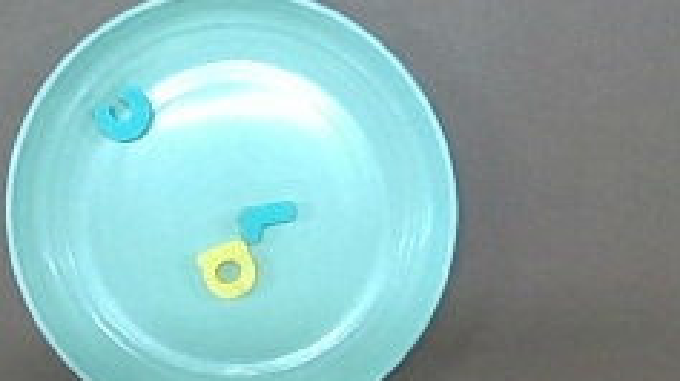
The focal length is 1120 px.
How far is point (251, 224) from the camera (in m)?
0.505
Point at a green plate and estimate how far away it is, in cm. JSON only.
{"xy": [233, 216], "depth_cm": 50.7}
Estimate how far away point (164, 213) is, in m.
0.507
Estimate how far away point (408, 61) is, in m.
0.502
